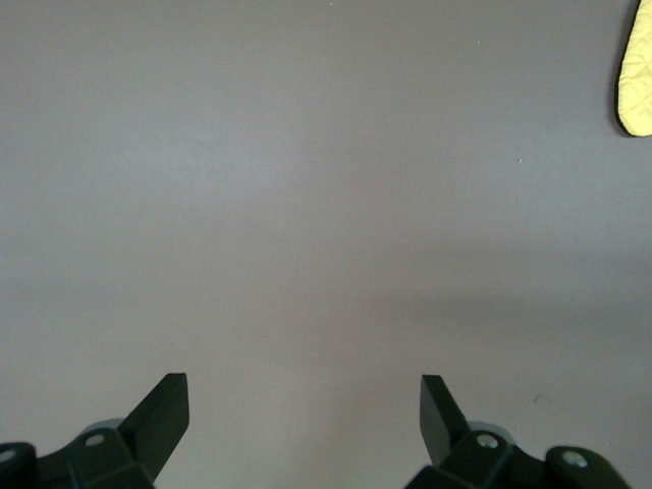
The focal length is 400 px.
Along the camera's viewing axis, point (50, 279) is 631 millimetres out.
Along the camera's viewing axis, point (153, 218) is 613 millimetres out.
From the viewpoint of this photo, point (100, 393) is 655 millimetres away.
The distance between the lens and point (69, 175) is 608 millimetres.
